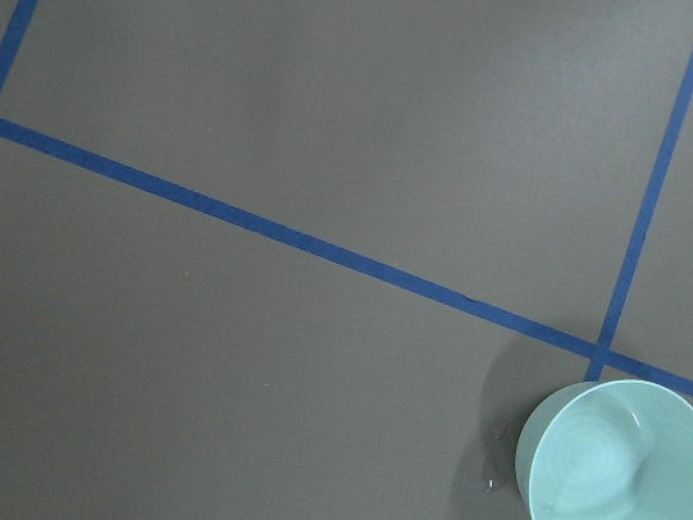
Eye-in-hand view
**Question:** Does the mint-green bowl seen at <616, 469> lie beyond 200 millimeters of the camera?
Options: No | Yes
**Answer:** Yes

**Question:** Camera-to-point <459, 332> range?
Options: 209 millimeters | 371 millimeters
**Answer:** 371 millimeters

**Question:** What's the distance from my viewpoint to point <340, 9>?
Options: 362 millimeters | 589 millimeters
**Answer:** 362 millimeters

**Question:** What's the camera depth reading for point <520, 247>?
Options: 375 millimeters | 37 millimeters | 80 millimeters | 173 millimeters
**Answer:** 375 millimeters

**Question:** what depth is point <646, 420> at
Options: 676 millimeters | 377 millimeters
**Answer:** 377 millimeters

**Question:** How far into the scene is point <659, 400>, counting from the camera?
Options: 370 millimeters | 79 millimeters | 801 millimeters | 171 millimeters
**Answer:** 370 millimeters

